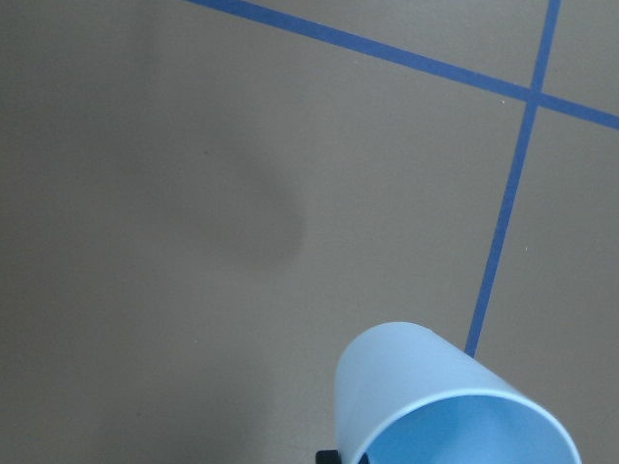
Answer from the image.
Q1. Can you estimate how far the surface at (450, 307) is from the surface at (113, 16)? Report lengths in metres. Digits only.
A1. 0.303

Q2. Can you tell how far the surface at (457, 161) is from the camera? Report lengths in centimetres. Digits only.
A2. 33.3

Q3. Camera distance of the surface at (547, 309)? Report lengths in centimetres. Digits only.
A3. 36.7

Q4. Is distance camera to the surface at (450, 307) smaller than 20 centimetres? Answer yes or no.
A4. no

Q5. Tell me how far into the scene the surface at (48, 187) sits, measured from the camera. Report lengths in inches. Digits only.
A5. 10.9

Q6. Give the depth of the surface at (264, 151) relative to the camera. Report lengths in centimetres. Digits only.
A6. 30.3

